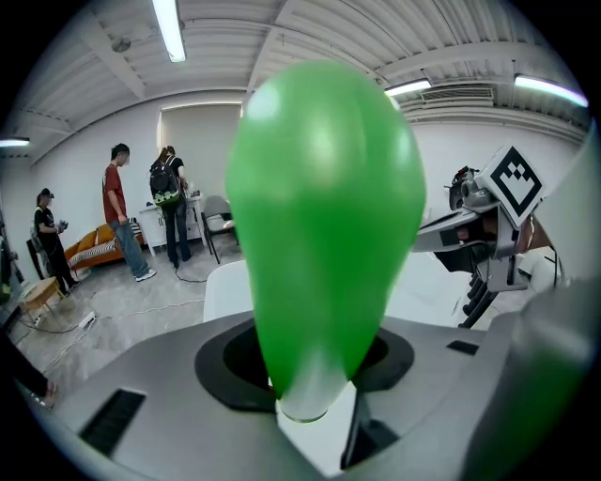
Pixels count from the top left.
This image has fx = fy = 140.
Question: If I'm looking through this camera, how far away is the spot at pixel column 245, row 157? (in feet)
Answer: About 0.3 ft.

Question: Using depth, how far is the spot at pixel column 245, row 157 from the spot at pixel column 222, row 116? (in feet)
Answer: About 10.2 ft.

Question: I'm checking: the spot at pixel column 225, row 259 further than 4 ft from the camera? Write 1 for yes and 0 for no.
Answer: 1

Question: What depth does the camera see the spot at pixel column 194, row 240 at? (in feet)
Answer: About 7.1 ft.

